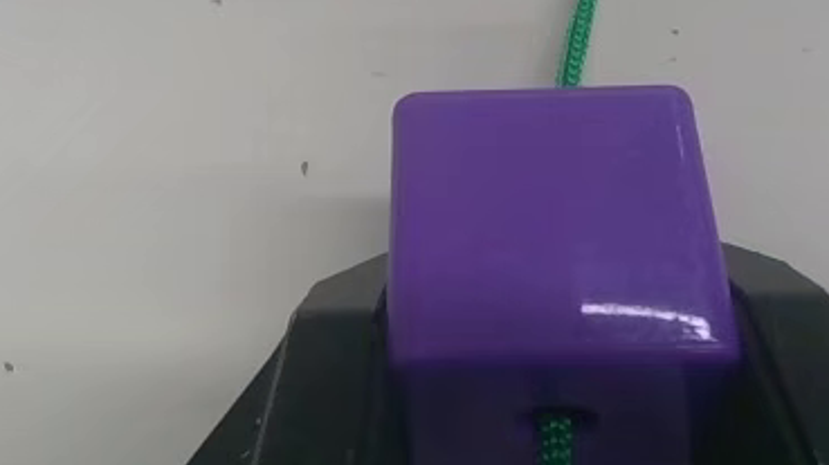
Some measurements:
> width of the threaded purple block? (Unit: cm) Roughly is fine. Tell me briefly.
Roughly 3 cm.
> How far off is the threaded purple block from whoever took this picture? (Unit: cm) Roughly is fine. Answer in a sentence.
I'd estimate 8 cm.
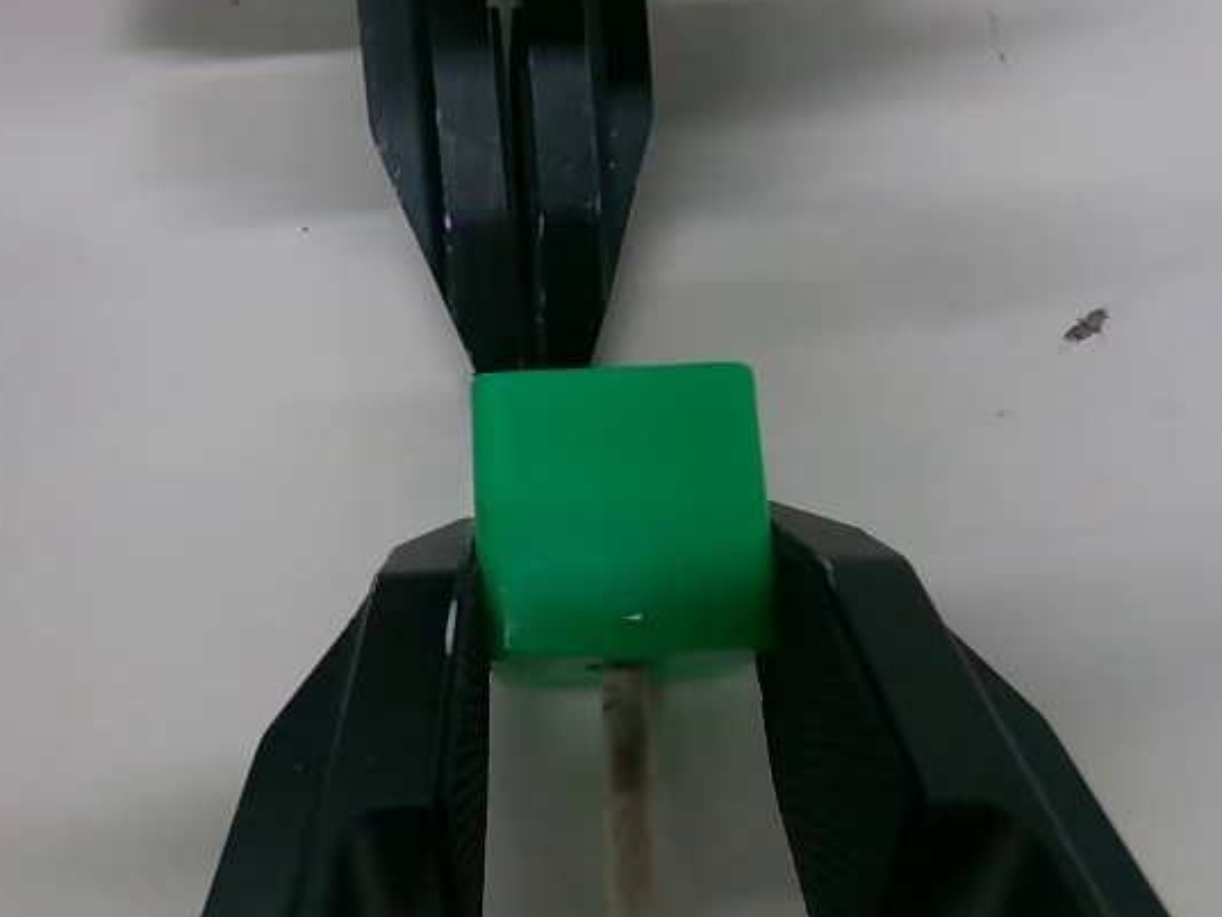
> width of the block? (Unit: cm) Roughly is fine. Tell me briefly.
Roughly 3 cm.
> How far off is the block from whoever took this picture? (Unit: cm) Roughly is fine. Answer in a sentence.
I'd estimate 8 cm.
